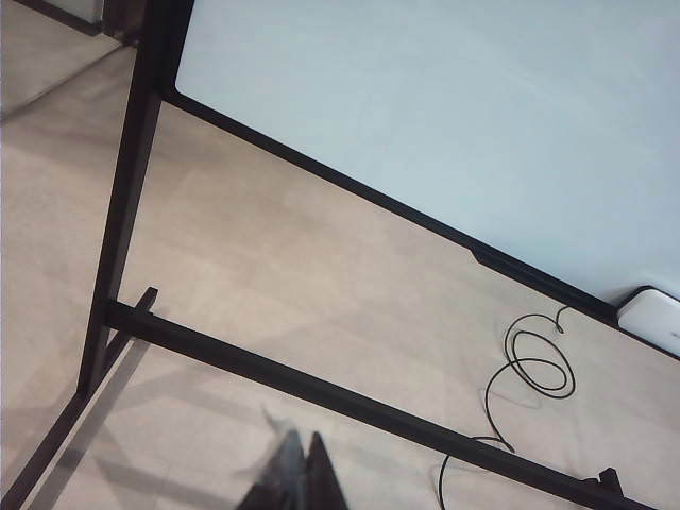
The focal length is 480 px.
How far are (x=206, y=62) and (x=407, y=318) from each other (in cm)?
115.0

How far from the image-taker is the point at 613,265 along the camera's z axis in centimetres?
56.7

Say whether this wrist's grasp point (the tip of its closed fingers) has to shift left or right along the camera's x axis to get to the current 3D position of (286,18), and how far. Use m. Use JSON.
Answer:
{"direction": "left", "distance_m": 0.049}

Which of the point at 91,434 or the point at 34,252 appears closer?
the point at 91,434

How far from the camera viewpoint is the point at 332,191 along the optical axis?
73.68 inches

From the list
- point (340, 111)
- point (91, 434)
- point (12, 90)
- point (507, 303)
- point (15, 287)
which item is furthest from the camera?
point (507, 303)

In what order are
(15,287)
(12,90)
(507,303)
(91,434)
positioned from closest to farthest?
1. (91,434)
2. (15,287)
3. (12,90)
4. (507,303)

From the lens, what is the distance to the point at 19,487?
0.710m

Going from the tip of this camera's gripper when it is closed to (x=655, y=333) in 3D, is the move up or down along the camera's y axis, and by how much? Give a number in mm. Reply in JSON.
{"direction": "down", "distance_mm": 54}

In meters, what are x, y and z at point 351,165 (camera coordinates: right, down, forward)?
(0.002, -0.101, 0.536)

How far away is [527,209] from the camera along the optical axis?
0.539m

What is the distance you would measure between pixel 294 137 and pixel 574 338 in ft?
5.489

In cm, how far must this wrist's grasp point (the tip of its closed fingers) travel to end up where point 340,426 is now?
110.0

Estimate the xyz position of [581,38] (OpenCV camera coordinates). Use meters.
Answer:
(0.205, -0.192, 0.427)

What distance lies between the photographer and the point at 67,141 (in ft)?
4.735

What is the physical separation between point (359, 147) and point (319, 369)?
81.6 cm

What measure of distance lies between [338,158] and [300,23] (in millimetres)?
140

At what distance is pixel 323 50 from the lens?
46.5 cm

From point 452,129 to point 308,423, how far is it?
0.821 metres

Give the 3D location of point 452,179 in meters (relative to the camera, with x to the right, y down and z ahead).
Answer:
(0.113, -0.085, 0.529)

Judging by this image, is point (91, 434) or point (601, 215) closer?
point (601, 215)

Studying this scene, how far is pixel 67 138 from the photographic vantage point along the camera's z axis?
4.774 ft

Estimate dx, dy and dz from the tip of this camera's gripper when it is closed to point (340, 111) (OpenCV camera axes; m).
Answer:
(0.000, -0.188, 0.404)

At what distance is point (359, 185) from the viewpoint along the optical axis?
0.550 m

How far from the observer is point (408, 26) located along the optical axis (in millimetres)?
441

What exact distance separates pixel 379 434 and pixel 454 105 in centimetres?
89.8
